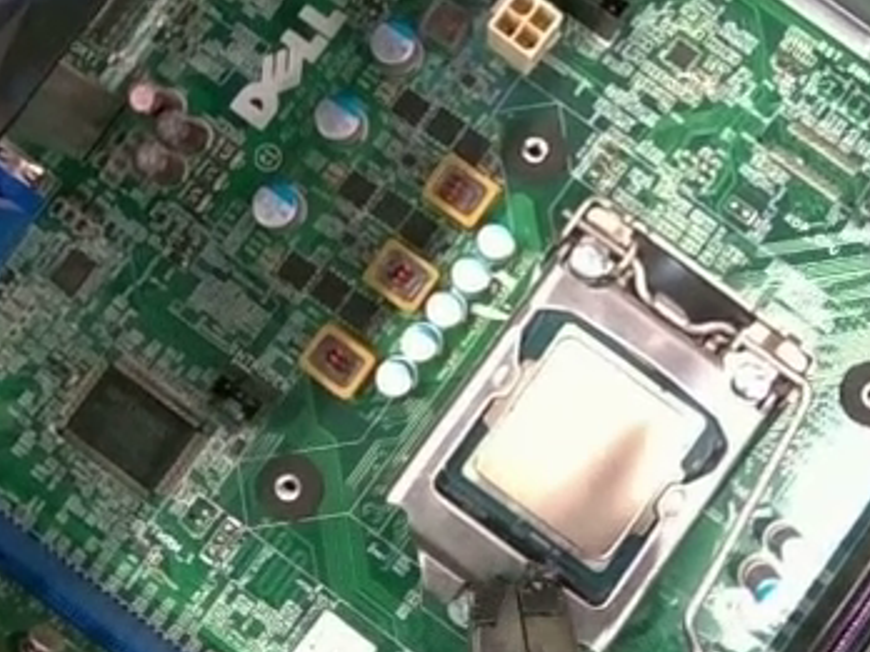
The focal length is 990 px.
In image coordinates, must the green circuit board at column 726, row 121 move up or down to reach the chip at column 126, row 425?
Down
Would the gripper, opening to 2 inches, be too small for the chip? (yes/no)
No
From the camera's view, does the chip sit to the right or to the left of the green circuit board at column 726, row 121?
Left
